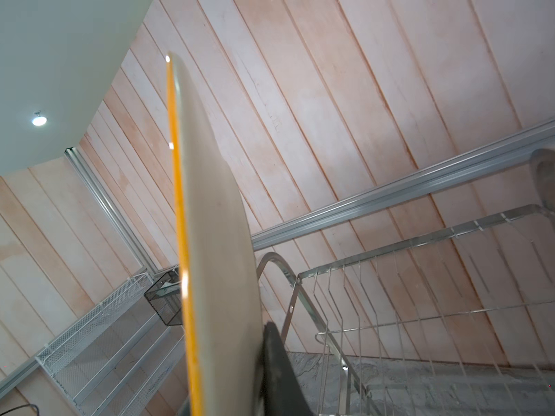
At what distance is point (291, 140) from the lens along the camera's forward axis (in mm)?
485

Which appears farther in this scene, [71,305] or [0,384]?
[71,305]

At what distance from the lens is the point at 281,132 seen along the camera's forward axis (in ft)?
1.595

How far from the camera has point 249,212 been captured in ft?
1.987

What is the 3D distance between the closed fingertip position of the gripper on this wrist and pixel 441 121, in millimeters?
421

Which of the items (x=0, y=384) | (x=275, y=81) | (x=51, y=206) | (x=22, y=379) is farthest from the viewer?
(x=51, y=206)

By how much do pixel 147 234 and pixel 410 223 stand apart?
0.815m

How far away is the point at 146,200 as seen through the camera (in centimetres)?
74.4

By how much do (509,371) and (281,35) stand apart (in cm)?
68.1

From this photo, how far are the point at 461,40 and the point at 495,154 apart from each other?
145 millimetres

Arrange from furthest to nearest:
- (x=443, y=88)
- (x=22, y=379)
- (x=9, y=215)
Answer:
1. (x=9, y=215)
2. (x=22, y=379)
3. (x=443, y=88)

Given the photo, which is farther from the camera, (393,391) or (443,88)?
(393,391)

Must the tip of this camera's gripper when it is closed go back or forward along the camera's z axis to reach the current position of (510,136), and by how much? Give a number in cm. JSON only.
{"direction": "forward", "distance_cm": 24.7}

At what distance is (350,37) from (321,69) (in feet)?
0.184

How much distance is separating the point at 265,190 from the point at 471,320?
0.456 meters

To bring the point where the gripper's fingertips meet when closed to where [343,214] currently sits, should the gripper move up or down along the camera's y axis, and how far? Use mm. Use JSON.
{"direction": "up", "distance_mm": 38}

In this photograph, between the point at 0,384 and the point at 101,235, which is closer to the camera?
the point at 0,384

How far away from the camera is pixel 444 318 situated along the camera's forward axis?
1.676 feet

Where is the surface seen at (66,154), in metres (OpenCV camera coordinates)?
(-0.782, -0.186, 0.750)

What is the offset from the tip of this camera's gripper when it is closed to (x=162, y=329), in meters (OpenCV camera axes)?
(-0.393, 0.352, 0.681)

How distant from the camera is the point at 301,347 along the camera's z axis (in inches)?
28.61

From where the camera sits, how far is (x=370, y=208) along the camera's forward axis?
0.430 metres

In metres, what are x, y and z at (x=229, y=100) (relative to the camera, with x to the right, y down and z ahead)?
(-0.110, -0.223, 0.501)

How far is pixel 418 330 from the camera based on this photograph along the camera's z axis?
1.786 feet

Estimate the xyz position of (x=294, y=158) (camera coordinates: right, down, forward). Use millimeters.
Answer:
(31, -98, 498)

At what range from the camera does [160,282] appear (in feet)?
2.434

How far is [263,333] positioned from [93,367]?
848 mm
